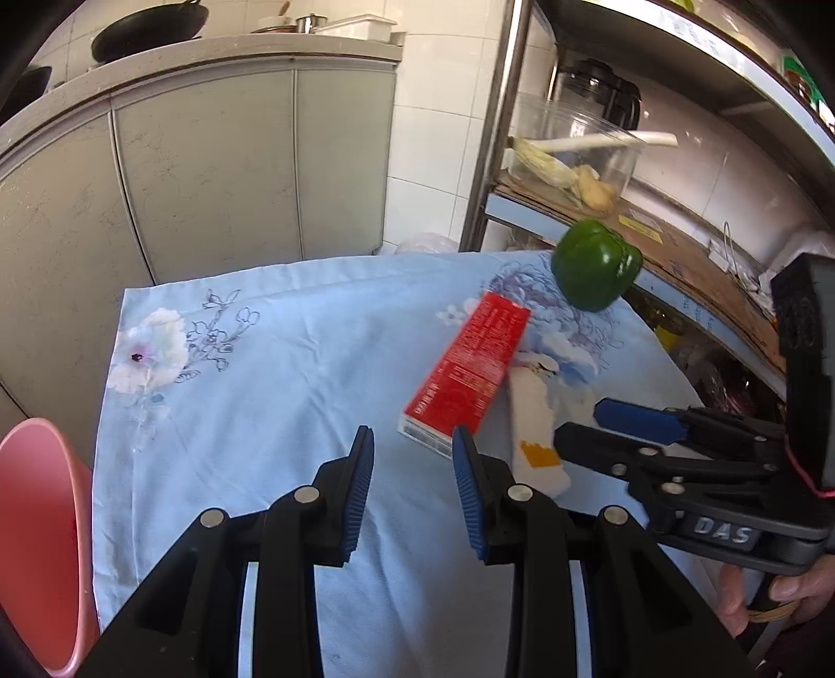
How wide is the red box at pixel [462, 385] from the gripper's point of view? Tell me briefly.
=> That'd be about 3.9 centimetres.
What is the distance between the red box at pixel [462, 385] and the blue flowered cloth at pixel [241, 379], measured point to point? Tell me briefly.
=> About 14.4 centimetres.
